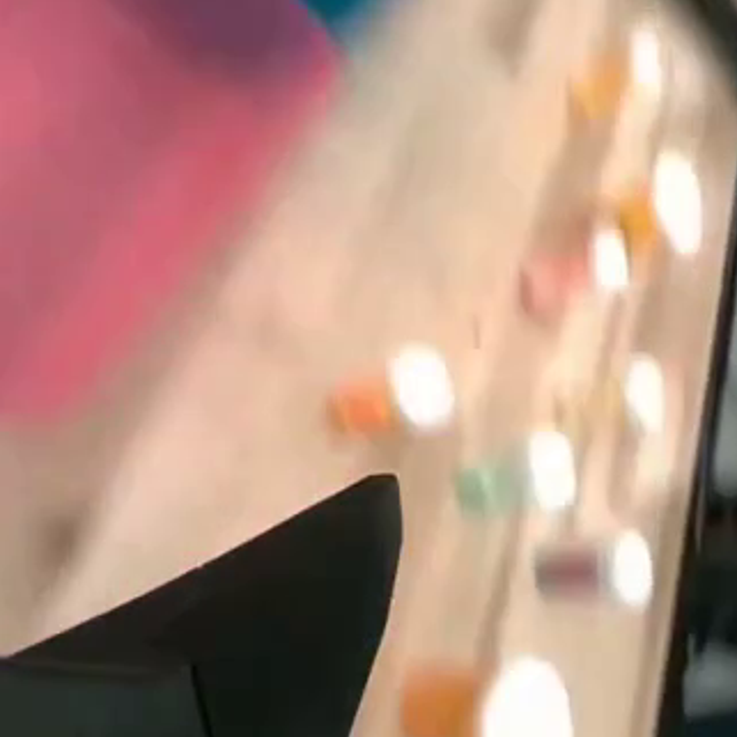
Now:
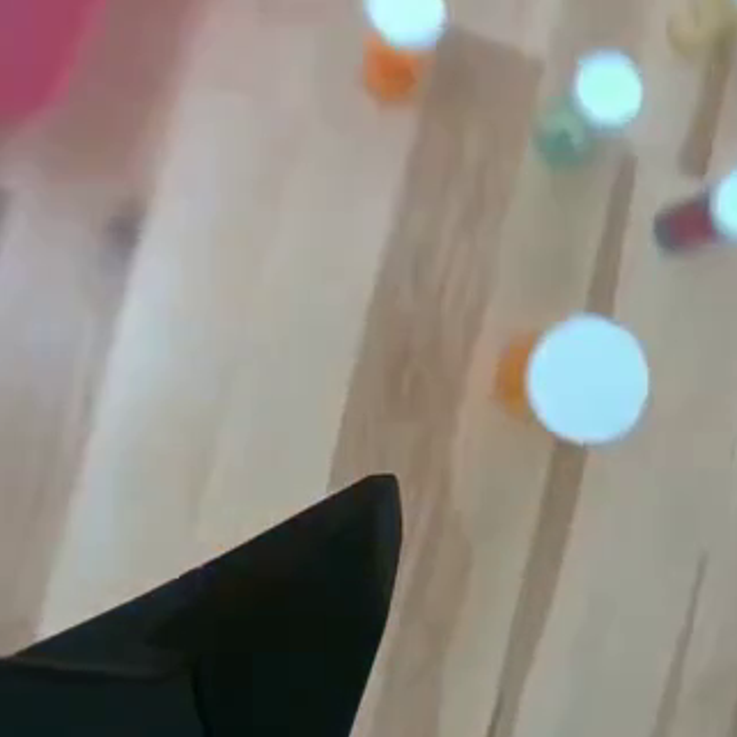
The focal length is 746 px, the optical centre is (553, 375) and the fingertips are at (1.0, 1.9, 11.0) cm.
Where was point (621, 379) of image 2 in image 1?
[553, 723]
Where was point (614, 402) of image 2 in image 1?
out of view
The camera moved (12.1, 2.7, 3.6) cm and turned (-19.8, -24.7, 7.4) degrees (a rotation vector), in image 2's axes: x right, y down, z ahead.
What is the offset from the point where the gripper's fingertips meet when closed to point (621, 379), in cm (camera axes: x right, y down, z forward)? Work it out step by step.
In image 1: (553, 723)
Lens distortion: small
Corrected for the turn = (553, 723) rotated by (19.8, 24.7, -7.4) degrees = (912, 436)
Parallax in x = 912 - 621 = 291 px
Pixels from centre = 912 - 553 = 359 px
Depth = (focal length · move right - pixels from centre · move ahead) / parallax = (746 · 12.1 - 359 · 3.6) / 291 = (9026.6 - 1292.4) / 291 = 7734.2 / 291 = 26.6 cm
Right of the camera = (x - centre x) · depth / focal length = (621 - 553) · 26.6 / 746 = 2.4 cm
Down from the camera = (y - centre y) · depth / focal length = (379 - 375) · 26.6 / 746 = 0.1 cm
From the fingertips = (right, down, depth) - fingertips = (2.4, 0.1, 26.6) - (1.0, 1.9, 11.0) = (1.4, -1.8, 15.6) cm
Would the fingertips close on that exact spot? no
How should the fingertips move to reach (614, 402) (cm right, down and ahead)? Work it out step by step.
In image 1: out of view, so can't triangulate
Depth ≈ 26.4 cm
Right of the camera = (x - centre x) · depth / focal length = (614 - 553) · 26.4 / 746 = 2.2 cm
Down from the camera = (y - centre y) · depth / focal length = (402 - 375) · 26.4 / 746 = 1.0 cm
From the fingertips = (right, down, depth) - fingertips = (2.2, 1.0, 26.4) - (1.0, 1.9, 11.0) = (1.2, -0.9, 15.4) cm
Would the fingertips close on that exact spot? no
